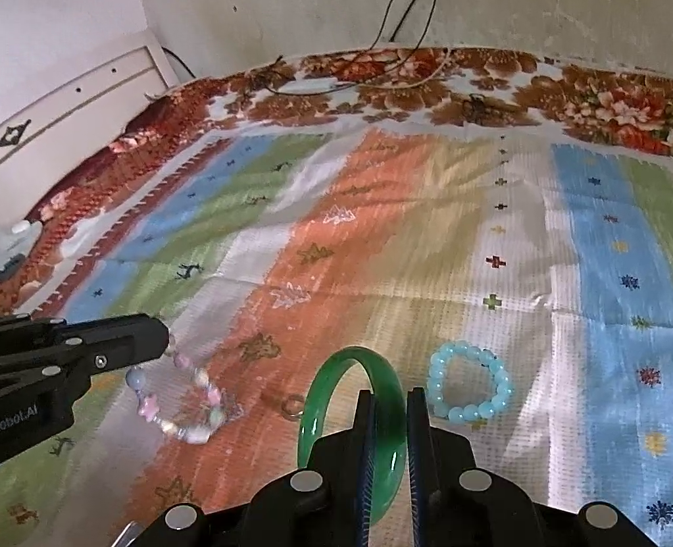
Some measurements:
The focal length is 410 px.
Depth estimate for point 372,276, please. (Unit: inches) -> Approx. 15.6 in.
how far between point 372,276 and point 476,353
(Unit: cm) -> Approx. 13.6 cm.
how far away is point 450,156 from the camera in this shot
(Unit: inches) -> Approx. 22.5 in.
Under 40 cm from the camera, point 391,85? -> No.
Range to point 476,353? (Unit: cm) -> Approx. 29.8 cm.
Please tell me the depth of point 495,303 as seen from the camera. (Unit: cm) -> Approx. 33.3 cm.
